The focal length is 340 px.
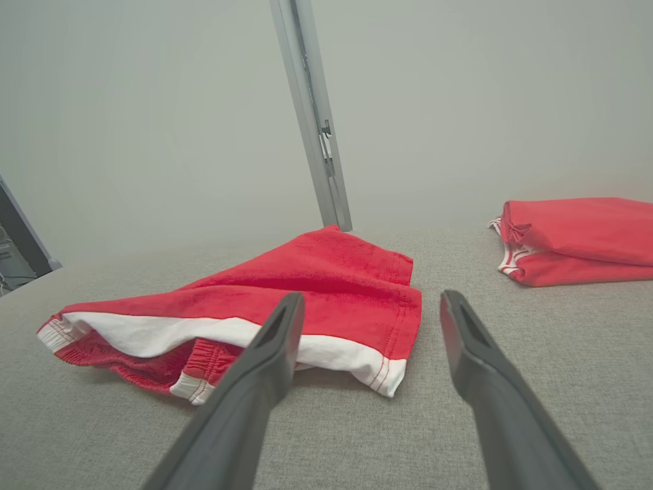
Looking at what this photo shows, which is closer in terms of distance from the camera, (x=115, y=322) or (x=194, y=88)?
(x=115, y=322)

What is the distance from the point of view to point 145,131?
872 mm

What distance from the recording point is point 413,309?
24.3 centimetres

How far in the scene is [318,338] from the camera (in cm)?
21.6

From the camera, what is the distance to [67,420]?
26.2 centimetres

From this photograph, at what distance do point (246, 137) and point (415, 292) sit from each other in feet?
2.218

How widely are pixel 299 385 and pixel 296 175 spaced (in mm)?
642

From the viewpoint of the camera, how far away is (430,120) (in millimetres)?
688

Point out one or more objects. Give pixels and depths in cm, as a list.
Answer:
- folded garment [613,238]: 28.1 cm

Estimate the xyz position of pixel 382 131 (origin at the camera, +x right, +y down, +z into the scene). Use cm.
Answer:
(12.1, -24.2, 72.9)

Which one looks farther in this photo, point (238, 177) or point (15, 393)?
point (238, 177)

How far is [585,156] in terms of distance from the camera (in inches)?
24.26

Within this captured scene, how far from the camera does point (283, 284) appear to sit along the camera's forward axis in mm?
278

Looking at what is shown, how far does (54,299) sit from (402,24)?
723 mm

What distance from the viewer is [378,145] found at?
74.4cm

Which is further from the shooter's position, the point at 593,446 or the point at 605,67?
the point at 605,67

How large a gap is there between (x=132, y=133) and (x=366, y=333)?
888 mm

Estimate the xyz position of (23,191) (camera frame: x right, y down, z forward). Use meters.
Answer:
(-0.876, -0.153, 1.064)
